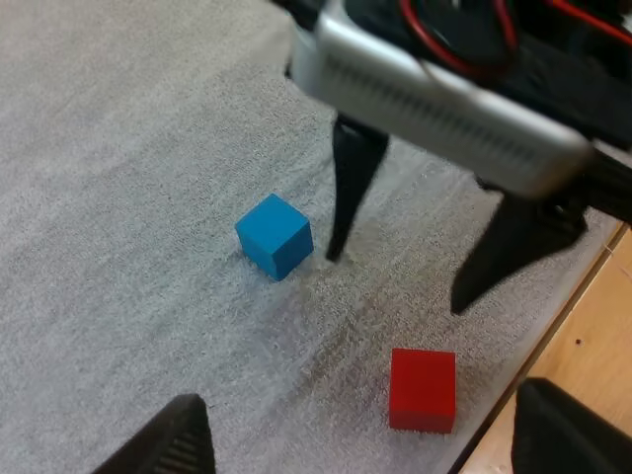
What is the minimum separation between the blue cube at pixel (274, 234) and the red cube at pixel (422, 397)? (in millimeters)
113
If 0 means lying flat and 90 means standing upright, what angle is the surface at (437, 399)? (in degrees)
17
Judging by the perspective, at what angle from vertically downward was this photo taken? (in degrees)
34
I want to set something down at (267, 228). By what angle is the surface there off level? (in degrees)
1
